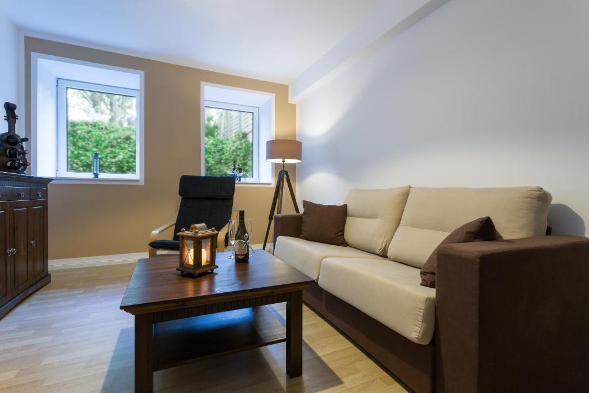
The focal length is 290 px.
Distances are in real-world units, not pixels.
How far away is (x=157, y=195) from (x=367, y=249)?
262cm

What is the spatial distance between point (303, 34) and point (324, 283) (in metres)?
2.51

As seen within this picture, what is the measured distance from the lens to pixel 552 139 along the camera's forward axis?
154 centimetres

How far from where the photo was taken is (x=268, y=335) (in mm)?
1370

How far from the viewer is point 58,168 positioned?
334 centimetres

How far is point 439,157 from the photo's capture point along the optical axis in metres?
2.18

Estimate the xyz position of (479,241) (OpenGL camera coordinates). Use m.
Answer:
(0.81, -0.20, -1.26)

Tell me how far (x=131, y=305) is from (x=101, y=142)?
3275 millimetres

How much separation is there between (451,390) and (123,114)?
419cm

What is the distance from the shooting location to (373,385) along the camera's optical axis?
1296mm

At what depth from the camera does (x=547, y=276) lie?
1095 millimetres

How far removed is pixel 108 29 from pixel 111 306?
2.66 meters

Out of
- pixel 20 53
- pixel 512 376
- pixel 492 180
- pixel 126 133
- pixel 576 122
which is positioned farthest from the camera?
pixel 126 133

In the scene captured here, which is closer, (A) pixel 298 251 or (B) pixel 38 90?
(A) pixel 298 251

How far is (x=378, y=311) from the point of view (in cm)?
132

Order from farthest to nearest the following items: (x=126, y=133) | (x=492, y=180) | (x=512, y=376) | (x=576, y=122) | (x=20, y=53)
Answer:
(x=126, y=133), (x=20, y=53), (x=492, y=180), (x=576, y=122), (x=512, y=376)

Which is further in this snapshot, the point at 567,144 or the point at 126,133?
the point at 126,133

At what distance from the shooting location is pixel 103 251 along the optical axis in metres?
3.29

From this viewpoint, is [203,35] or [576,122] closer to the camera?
[576,122]

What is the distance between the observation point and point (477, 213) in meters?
1.54

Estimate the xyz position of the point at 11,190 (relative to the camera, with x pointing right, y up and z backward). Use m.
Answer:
(-2.04, 0.05, -2.06)

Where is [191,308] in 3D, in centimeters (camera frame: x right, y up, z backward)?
(-42, -46, -118)

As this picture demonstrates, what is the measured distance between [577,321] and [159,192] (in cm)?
369
